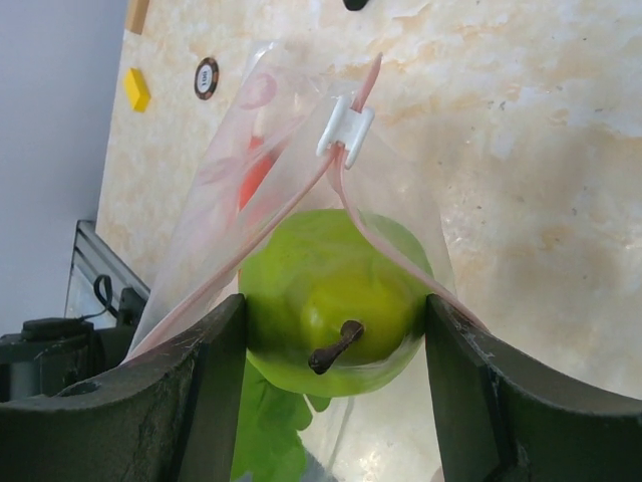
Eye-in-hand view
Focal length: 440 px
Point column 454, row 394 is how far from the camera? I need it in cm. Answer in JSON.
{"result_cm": 10.9}
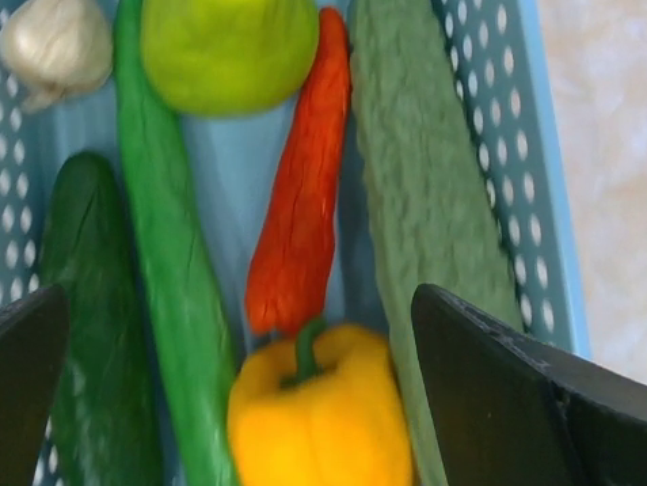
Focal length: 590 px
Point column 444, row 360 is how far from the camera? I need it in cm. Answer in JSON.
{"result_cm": 13.0}
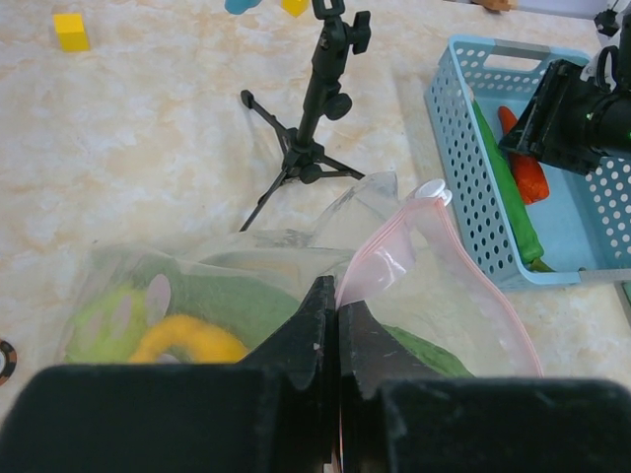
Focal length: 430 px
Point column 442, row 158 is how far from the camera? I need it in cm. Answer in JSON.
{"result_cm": 50.6}
